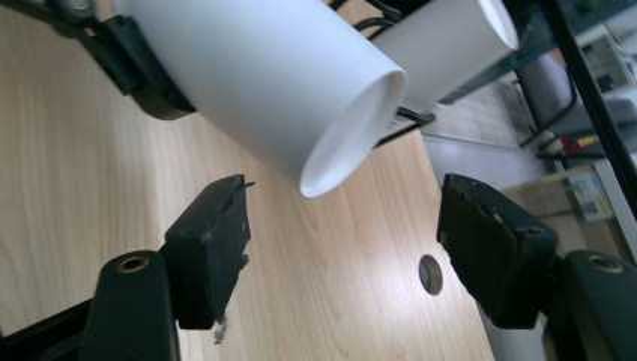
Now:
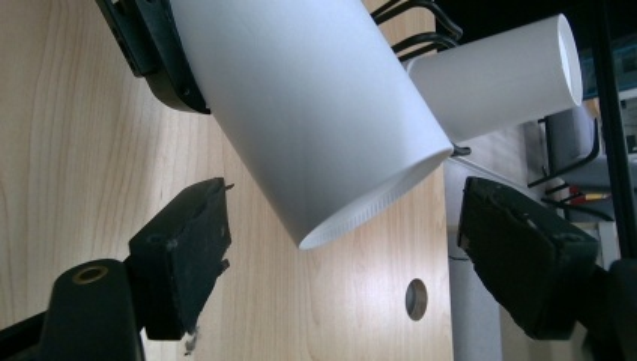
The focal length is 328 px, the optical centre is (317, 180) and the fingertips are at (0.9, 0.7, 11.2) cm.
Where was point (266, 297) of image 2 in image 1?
[281, 302]
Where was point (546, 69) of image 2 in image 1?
[473, 22]
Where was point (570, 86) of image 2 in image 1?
[502, 33]
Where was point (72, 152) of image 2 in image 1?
[66, 207]
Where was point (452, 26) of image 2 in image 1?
[387, 8]
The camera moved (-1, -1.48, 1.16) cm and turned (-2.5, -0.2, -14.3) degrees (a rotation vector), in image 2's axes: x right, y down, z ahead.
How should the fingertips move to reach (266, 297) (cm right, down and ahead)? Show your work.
Match in image 1: (281, 302)
Lens distortion: small
Without the rotation = (281, 302) rotated by (2.5, 0.2, 14.3) degrees = (256, 274)
Parallax in y = 274 - 297 = -23 px
Pixels from centre = 274 - 180 = 94 px
Depth = (focal length * move down - pixels from centre * move ahead) / parallax = (328 * (-1.48) - 94 * 1.16) / (-23) = (-485.44 - 109.04) / (-23) = -594.48 / (-23) = 25.8 cm
Right of the camera = (x - centre x) * depth / focal length = (266 - 317) * 25.8 / 328 = -4.0 cm
Down from the camera = (y - centre y) * depth / focal length = (297 - 180) * 25.8 / 328 = 9.2 cm
Offset = (right, down, depth) - fingertips = (-4.0, 9.2, 25.8) - (0.9, 0.7, 11.2) = (-4.9, 8.5, 14.6) cm
If I closed now, would that point be between the fingertips? no
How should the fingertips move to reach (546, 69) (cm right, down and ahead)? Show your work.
Match in image 1: (473, 22)
Lens distortion: small
Without the rotation = (473, 22) rotated by (2.5, 0.2, 14.3) degrees = (514, 49)
Parallax in x = 514 - 546 = -32 px
Pixels from centre = 514 - 317 = 197 px
Depth = (focal length * move right - pixels from centre * move ahead) / parallax = (328 * (-1) - 197 * 1.16) / (-32) = (-328 - 228.52) / (-32) = -556.52 / (-32) = 17.4 cm
Right of the camera ≈ 12.3 cm
Down from the camera ≈ -5.9 cm
Offset = (right, down, depth) - fingertips = (12.3, -5.9, 17.4) - (0.9, 0.7, 11.2) = (11.4, -6.6, 6.2) cm
If I closed now, would that point be between the fingertips? no
